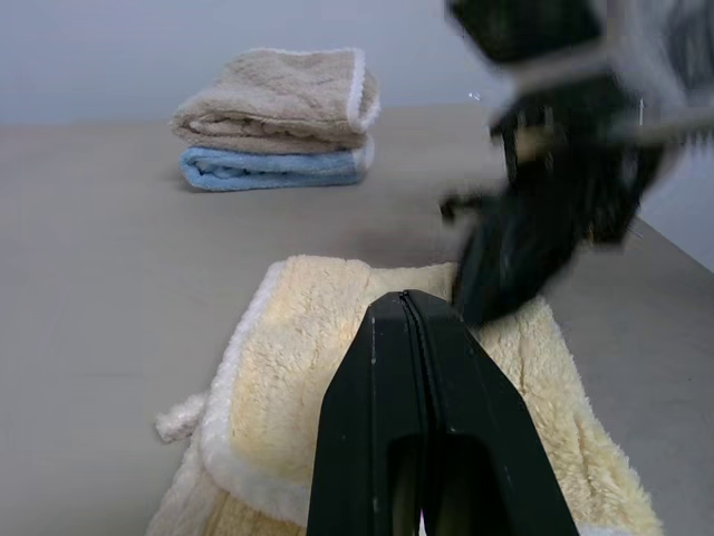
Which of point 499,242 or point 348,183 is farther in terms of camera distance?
point 348,183

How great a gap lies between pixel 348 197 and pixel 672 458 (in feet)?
0.83

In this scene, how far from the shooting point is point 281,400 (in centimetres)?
15.2

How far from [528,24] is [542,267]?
0.08 metres

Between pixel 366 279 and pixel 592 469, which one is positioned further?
pixel 366 279

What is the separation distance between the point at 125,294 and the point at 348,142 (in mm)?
189

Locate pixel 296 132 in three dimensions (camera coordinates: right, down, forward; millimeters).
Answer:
(-46, -104, 333)

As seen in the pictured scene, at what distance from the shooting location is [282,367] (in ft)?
0.53

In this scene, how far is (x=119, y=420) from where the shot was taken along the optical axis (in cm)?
16.5

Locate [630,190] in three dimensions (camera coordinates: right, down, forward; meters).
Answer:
(0.095, -0.027, 0.151)

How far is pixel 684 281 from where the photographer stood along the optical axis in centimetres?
22.6

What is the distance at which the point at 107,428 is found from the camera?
0.16 m

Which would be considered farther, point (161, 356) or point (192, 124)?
point (192, 124)

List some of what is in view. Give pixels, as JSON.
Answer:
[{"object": "towel", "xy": [330, 369]}]

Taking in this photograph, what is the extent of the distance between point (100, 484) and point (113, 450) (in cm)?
1.3

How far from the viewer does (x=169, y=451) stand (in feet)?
0.50

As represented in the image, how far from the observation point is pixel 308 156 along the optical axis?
34.3 centimetres

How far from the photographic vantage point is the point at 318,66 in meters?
0.36
